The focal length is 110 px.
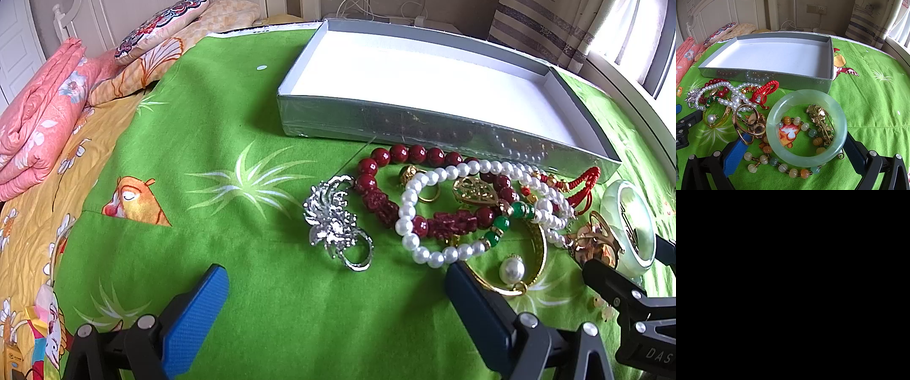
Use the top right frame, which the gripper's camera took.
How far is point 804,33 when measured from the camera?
0.238 meters

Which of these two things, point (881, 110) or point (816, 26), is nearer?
point (881, 110)

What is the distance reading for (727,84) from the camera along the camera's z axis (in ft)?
0.459

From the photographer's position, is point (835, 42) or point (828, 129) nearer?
point (828, 129)

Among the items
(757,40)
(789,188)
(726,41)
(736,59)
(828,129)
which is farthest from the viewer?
(726,41)

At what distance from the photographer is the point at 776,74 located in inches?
5.42

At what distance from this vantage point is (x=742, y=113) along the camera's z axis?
5.13 inches

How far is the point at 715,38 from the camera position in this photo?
24.12 inches

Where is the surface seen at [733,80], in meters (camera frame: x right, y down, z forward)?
(-0.109, -0.028, 0.173)

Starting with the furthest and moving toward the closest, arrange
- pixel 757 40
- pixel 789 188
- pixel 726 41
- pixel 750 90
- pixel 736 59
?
1. pixel 726 41
2. pixel 757 40
3. pixel 736 59
4. pixel 750 90
5. pixel 789 188

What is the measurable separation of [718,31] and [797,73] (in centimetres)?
93.8

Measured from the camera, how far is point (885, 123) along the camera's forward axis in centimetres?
10.8

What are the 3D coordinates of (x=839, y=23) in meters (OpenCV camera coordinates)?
(0.423, -0.673, 0.739)

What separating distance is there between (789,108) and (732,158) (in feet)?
0.240

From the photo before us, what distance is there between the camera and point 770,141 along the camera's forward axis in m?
0.083

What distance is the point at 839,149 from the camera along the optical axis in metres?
0.075

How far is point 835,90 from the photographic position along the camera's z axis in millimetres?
153

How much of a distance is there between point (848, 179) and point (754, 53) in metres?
0.290

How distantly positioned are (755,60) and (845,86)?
18.7cm

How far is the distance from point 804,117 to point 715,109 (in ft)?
0.447

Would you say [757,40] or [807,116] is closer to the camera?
[807,116]

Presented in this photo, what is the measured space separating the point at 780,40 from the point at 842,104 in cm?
22.9

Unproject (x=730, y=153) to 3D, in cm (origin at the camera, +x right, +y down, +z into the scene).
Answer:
(-5.1, 4.6, 6.5)
